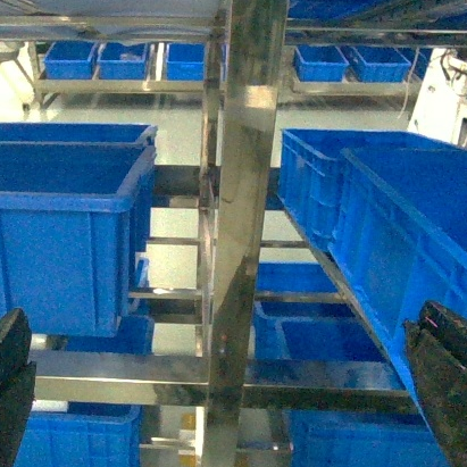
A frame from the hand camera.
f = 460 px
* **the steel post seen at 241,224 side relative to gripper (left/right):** Right.
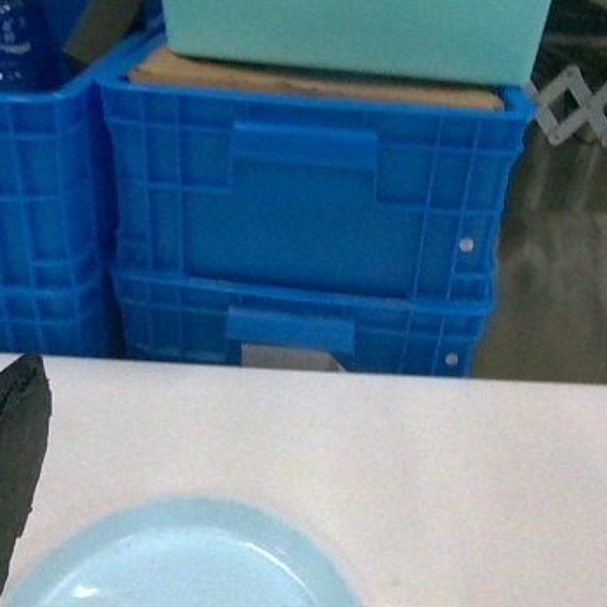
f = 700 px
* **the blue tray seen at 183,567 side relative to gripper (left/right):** Left.
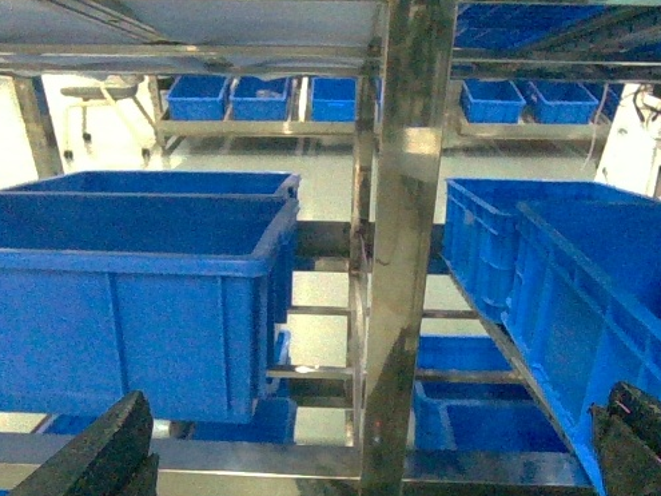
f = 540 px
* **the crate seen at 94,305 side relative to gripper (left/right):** Left.
